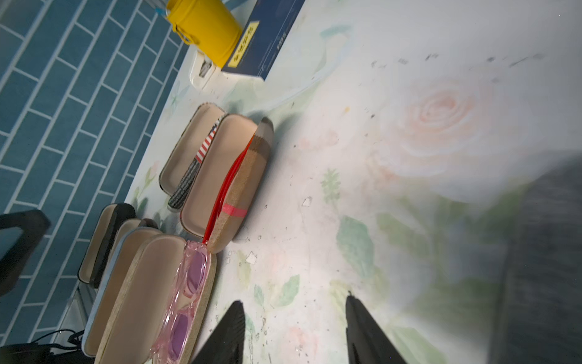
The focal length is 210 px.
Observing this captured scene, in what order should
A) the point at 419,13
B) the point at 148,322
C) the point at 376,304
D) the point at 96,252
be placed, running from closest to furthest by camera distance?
1. the point at 376,304
2. the point at 419,13
3. the point at 148,322
4. the point at 96,252

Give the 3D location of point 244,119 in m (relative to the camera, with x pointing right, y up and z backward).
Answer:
(-0.060, 0.076, -0.274)

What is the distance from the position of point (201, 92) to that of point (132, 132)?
0.951 feet

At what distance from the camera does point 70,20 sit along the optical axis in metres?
0.494

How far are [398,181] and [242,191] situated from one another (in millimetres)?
154

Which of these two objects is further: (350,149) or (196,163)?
(196,163)

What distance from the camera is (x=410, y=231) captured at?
0.166 meters

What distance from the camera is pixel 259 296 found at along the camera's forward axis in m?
0.226

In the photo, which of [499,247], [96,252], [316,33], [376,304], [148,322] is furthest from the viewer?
[96,252]

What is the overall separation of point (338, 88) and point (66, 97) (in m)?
0.654

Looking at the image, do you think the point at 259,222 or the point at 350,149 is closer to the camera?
the point at 350,149

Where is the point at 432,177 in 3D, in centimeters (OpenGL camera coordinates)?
(11.6, 0.3, -16.9)

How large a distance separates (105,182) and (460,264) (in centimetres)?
77.5

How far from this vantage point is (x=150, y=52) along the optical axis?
0.616 metres

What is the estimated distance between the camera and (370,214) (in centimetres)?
18.7

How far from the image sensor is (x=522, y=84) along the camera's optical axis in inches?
6.11

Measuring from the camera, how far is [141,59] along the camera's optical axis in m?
0.603

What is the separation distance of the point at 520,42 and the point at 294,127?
0.694ft

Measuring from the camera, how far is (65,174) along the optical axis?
1.715ft

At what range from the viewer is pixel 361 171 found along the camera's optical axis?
0.673 feet

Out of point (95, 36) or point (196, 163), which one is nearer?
point (196, 163)

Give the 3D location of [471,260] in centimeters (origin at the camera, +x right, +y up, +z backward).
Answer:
(12.4, -5.0, -14.0)

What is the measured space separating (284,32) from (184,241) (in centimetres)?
34.0
